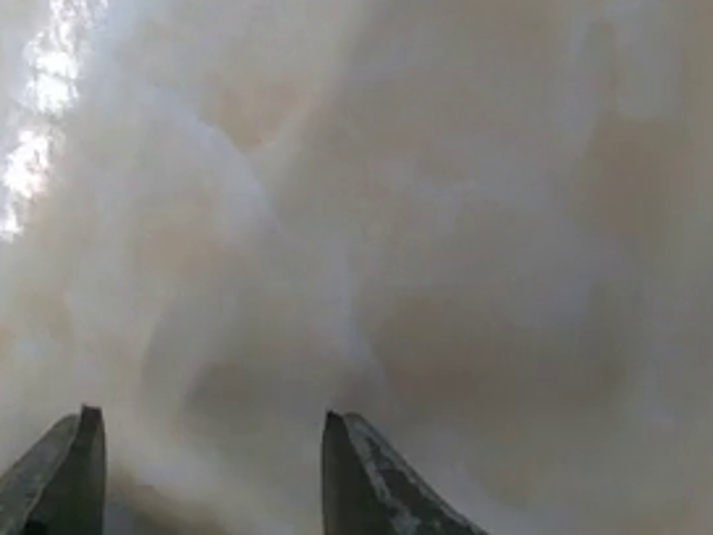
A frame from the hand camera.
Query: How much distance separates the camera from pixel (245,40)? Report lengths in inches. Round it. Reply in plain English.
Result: The range from the camera to pixel (245,40) is 5 in.
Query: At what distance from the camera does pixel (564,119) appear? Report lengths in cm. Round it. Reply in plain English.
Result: The camera sees pixel (564,119) at a depth of 13 cm.
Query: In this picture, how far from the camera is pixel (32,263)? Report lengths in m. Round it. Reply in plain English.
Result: The camera is separated from pixel (32,263) by 0.16 m.
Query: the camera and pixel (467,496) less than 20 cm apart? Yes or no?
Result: Yes
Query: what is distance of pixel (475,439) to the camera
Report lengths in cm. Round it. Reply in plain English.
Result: Pixel (475,439) sits 15 cm from the camera.
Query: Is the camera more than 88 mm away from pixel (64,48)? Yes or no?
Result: Yes
